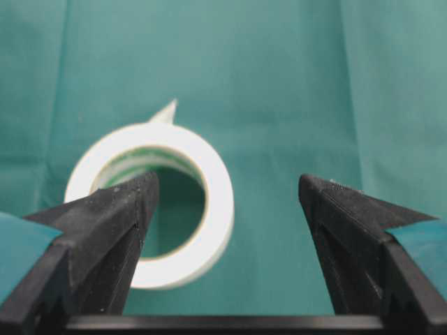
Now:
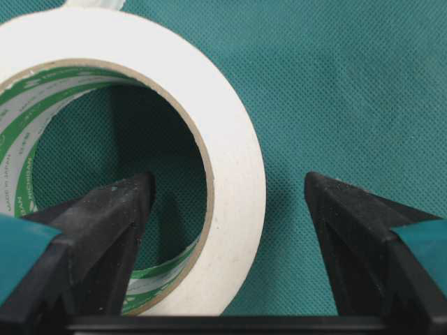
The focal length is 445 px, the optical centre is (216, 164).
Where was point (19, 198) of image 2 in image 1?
hidden
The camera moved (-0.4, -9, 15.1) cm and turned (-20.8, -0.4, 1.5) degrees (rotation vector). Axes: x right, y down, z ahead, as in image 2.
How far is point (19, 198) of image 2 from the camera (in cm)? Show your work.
Match in image 1: hidden, so can't triangulate
Estimated depth ≈ 17.0 cm
